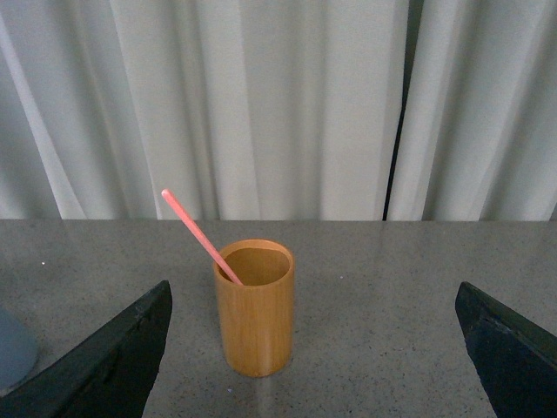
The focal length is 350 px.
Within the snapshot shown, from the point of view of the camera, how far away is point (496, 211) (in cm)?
68.7

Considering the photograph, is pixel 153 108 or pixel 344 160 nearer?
pixel 153 108

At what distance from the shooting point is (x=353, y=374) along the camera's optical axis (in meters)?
0.377

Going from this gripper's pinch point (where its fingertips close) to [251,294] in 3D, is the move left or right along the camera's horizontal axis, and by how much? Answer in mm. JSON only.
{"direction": "left", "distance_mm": 33}

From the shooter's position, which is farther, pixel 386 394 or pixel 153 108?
pixel 153 108

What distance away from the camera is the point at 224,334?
1.205 ft

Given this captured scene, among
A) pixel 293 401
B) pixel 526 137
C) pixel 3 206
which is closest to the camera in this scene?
pixel 293 401

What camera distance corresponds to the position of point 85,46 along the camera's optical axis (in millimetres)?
549

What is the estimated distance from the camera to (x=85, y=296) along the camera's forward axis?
491 mm

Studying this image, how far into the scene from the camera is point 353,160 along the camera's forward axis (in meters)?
0.596

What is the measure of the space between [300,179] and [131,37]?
13.89 inches

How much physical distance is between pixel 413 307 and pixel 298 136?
33.1 centimetres

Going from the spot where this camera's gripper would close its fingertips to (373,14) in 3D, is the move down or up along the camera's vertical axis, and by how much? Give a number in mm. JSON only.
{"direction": "up", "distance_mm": 297}

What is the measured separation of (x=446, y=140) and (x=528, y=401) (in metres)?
0.614

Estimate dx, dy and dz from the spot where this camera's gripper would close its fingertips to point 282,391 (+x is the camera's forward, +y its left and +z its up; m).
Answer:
(0.261, 0.004, -0.164)

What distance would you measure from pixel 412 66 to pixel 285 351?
460 millimetres

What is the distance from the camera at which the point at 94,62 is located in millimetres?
567

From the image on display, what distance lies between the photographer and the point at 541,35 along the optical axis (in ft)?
1.594

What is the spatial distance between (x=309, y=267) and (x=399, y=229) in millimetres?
200

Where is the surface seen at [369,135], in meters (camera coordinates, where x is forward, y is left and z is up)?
(0.567, -0.148, 0.128)

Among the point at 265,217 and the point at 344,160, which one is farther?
the point at 265,217

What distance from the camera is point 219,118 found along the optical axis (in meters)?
0.564

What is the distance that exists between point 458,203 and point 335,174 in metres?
0.243

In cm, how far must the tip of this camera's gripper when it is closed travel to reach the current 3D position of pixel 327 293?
40.3

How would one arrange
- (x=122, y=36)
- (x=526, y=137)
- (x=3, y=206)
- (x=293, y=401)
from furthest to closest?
1. (x=3, y=206)
2. (x=526, y=137)
3. (x=122, y=36)
4. (x=293, y=401)

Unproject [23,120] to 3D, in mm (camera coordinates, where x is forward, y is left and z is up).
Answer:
(592, 440, 161)

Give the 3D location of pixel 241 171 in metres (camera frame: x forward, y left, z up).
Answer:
(0.605, 0.065, 0.073)
